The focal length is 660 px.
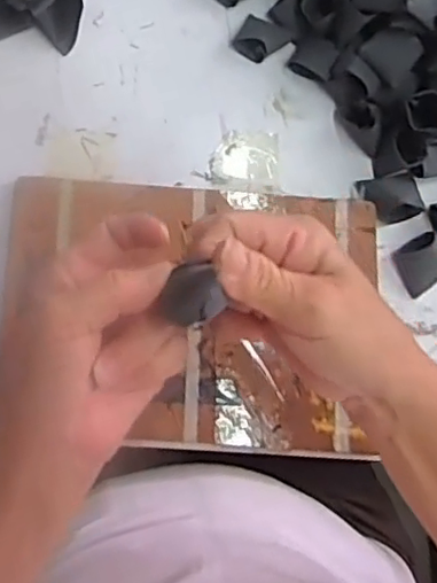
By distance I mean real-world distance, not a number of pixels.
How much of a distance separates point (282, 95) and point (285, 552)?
0.32 m

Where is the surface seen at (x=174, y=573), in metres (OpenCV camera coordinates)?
(-0.025, 0.136, 0.372)

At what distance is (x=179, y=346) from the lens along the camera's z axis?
1.019 ft

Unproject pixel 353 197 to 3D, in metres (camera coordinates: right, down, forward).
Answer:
(0.105, -0.076, 0.535)

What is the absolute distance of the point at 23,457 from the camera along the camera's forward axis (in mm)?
288

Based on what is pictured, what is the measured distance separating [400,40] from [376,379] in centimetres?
29.7

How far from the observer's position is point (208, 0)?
20.98 inches

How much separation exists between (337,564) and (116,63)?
37.6 centimetres

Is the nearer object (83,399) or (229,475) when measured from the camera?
(83,399)

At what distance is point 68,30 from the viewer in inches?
19.58

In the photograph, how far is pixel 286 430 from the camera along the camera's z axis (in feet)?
1.67

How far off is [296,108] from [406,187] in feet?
0.34

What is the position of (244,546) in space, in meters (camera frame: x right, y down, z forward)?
(0.011, 0.139, 0.423)

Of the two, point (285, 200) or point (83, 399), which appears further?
point (285, 200)

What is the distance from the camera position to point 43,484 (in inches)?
11.58

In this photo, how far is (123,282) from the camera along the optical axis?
0.937 feet

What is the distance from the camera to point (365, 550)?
1.654 ft

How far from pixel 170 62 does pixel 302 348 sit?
1.002 ft

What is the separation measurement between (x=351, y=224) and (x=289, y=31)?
167mm

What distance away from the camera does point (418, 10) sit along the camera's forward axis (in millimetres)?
471
